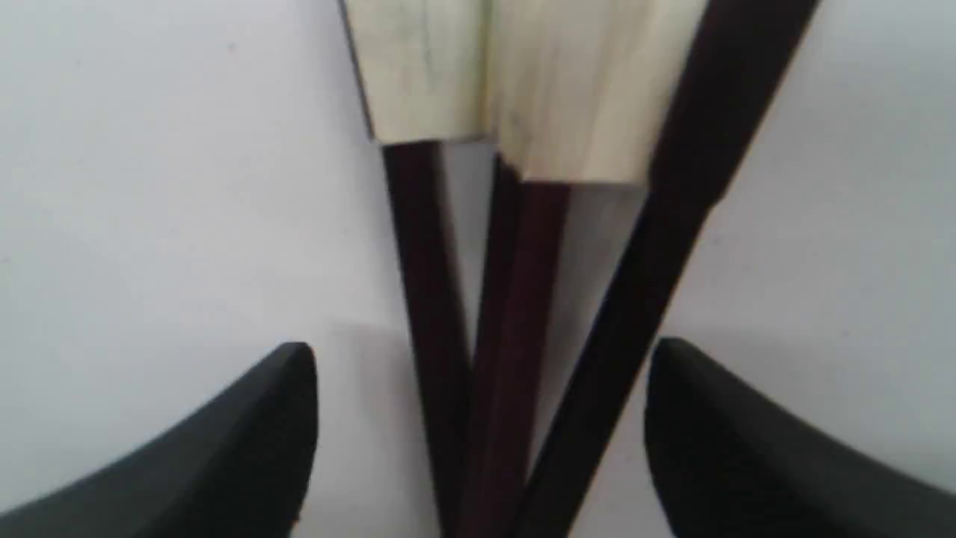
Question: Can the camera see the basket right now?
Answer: no

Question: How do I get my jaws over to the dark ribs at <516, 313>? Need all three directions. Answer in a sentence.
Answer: For the tool tip to get to the dark ribs at <516, 313>, move it 0.2 inches to the right, 0.8 inches up and 0.2 inches back.

